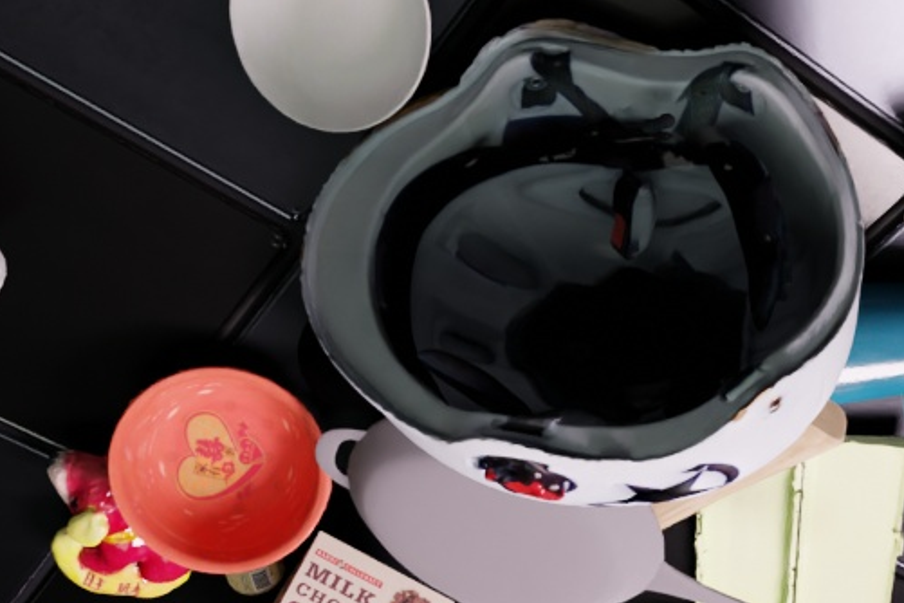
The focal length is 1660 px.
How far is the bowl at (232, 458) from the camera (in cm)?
100.7
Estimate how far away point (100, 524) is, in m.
1.03
